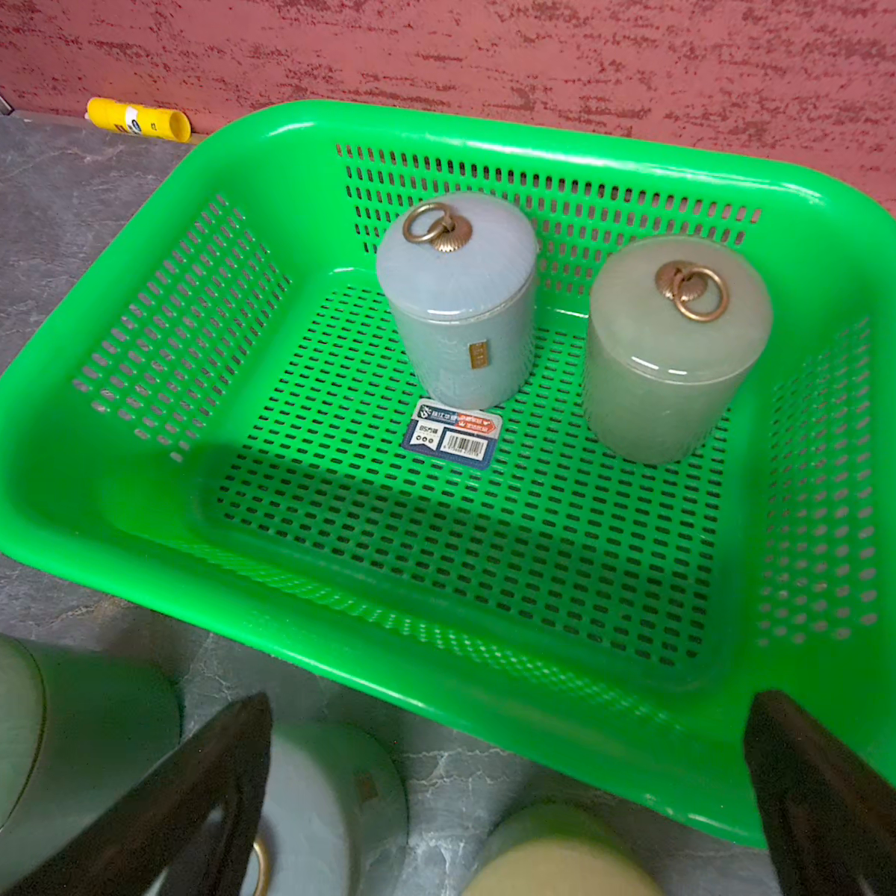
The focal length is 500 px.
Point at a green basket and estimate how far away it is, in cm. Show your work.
Location: (25, 496)
Edges: (414, 711), (638, 141)
Span in pixels = √((638 − 414)² + (711 − 141)²) = 612 px
True span ≈ 26.4 cm
Depth = focal length × true span ÷ span in pixels = 500 × 26.4 ÷ 612 = 21.6 cm
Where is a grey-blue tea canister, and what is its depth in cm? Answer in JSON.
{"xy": [459, 309], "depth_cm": 23.1}
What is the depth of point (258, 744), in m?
0.092
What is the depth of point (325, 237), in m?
0.344
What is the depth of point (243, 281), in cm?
31.0
